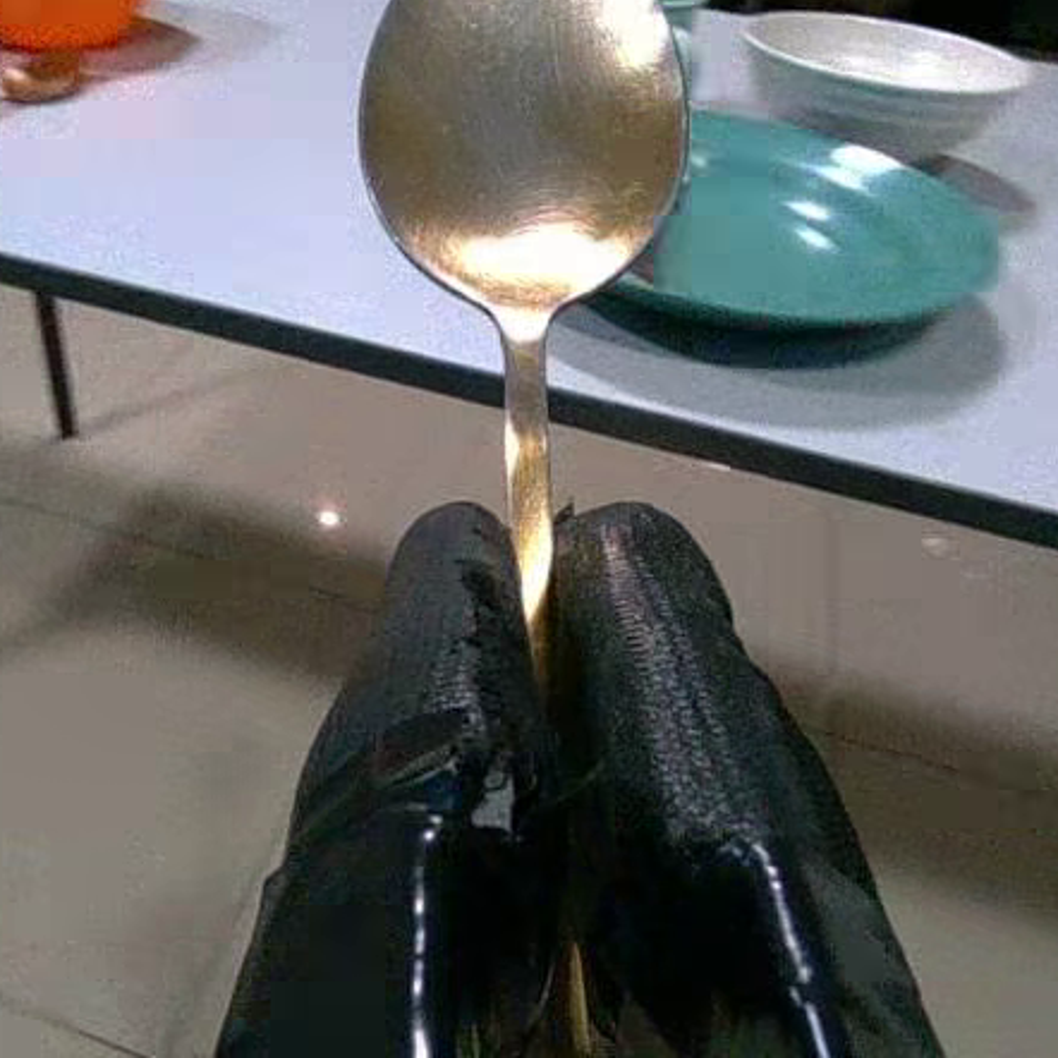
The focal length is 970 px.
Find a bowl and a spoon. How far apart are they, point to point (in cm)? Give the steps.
Bowl: at (910, 101), depth ≈ 48.0 cm
Spoon: at (44, 77), depth ≈ 55.2 cm
Offset across the image ≈ 46.4 cm
Depth offset = 55.2 - 48.0 = 7.2 cm
Total distance = √(offset across the image² + depth offset²) = √(46.4² + 7.2²) = 47.0 cm
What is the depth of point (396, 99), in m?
0.124
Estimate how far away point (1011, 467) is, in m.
0.339
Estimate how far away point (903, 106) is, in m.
0.483
